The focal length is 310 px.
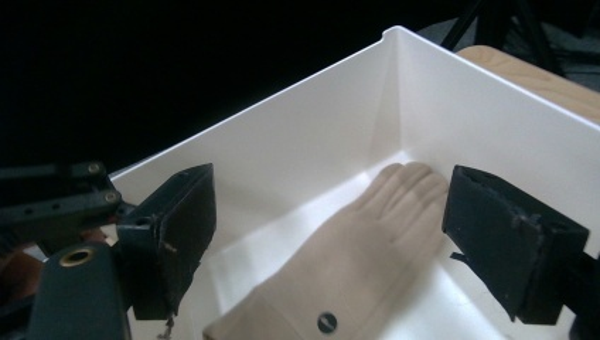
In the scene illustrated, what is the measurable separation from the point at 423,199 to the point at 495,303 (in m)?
0.093

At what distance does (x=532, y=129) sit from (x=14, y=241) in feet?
0.888

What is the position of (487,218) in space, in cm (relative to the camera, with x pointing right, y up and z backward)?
(4.9, -1.3, -7.9)

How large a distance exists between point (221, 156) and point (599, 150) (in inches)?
9.13

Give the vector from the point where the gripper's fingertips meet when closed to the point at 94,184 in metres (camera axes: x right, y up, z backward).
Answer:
(-0.123, -0.002, -0.058)

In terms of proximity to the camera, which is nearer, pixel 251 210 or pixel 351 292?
pixel 351 292

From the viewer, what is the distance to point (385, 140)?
0.323m

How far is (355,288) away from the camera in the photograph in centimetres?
24.0

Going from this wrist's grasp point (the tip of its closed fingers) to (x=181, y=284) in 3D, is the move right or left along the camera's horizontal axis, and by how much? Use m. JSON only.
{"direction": "left", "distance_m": 0.038}

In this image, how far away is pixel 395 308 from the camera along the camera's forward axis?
23.5 centimetres

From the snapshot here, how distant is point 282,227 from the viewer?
12.60 inches

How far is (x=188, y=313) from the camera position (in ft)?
0.927

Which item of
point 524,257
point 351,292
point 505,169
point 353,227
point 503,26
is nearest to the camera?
point 524,257

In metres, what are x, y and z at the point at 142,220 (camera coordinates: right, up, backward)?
(-0.034, -0.011, -0.066)

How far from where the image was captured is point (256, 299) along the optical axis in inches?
10.06

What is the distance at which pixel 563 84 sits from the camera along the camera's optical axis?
13.67 inches

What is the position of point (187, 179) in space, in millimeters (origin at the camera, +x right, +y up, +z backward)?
(-31, -3, -85)

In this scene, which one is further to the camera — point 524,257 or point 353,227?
point 353,227

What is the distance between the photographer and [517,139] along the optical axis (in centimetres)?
18.7

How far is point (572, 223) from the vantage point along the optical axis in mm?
64

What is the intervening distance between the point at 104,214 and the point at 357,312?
0.184m

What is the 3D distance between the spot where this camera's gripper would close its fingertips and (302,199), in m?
0.213

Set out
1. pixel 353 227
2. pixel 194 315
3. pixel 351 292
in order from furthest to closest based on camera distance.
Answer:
pixel 194 315 → pixel 353 227 → pixel 351 292

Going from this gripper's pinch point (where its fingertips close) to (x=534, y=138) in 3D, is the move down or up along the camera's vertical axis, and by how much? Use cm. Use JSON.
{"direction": "up", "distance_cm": 2.5}

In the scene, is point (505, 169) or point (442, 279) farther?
point (442, 279)

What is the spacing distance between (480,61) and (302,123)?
0.981 feet

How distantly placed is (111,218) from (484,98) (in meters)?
0.233
